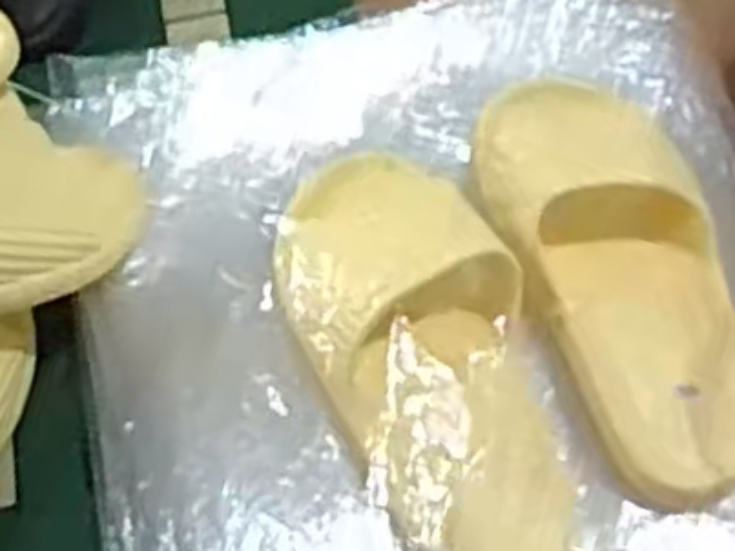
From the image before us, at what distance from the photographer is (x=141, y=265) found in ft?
2.003

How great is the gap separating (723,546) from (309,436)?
202 millimetres

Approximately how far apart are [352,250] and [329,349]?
55 millimetres

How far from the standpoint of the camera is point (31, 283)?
0.561 meters

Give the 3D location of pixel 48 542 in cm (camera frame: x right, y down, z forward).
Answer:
(-15.3, 13.0, 56.9)

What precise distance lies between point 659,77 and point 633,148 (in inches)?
2.66

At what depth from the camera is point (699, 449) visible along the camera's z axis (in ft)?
1.813

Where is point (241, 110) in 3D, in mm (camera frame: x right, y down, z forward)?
(-67, -88, 650)

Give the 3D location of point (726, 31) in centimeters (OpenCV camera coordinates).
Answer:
(21.8, -14.6, 71.5)

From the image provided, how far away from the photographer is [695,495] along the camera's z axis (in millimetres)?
549

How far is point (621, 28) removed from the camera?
2.197ft

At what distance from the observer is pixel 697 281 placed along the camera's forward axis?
57.1 cm

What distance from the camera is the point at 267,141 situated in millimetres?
641

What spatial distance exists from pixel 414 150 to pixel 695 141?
150mm

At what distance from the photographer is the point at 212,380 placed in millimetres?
573

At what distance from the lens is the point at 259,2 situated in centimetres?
74.7

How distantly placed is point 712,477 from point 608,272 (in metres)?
0.111
